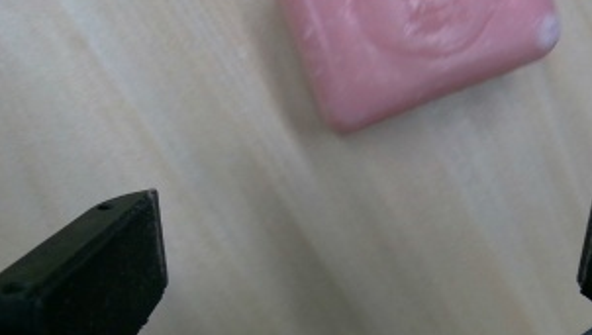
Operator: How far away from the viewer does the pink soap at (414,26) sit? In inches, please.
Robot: About 4.5in.
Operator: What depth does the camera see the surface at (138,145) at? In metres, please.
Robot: About 0.143m.
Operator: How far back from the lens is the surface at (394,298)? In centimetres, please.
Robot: It's about 15.3cm away.
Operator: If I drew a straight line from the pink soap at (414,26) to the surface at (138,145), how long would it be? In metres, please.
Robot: approx 0.094m
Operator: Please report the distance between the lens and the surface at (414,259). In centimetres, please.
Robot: It's 15.2cm away.
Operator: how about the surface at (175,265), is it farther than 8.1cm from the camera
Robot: yep
